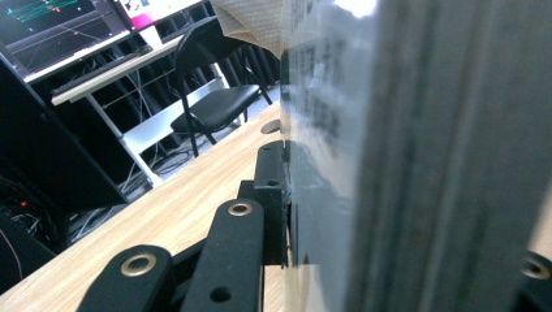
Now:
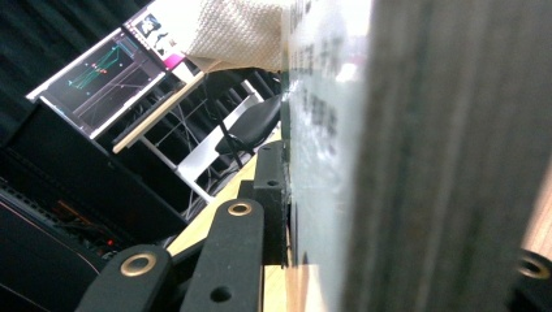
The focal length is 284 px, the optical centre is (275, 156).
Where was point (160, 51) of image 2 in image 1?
[128, 6]
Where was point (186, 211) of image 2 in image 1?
[124, 183]
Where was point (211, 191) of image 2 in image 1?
[155, 168]
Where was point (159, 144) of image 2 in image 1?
[107, 107]
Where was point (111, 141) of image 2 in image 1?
[50, 90]
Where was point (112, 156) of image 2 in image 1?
[49, 108]
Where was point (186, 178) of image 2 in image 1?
[131, 149]
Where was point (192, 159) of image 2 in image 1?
[141, 130]
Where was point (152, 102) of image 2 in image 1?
[109, 59]
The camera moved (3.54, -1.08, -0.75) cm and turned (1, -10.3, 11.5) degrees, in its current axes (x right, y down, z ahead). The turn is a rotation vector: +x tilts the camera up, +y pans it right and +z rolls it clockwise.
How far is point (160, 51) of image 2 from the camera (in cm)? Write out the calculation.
In image 1: (128, 6)
Lens distortion: small
Without the rotation = (128, 6) rotated by (-1, 10.3, -11.5) degrees = (165, 48)
Parallax in x = 165 − 160 = 5 px, too small to triangulate
Depth ≈ 172.2 cm
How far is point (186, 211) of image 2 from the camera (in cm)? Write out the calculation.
In image 1: (124, 183)
Lens distortion: small
Without the rotation = (124, 183) rotated by (-1, 10.3, -11.5) degrees = (192, 209)
Parallax in x = 192 − 186 = 6 px, too small to triangulate
Depth ≈ 204.2 cm
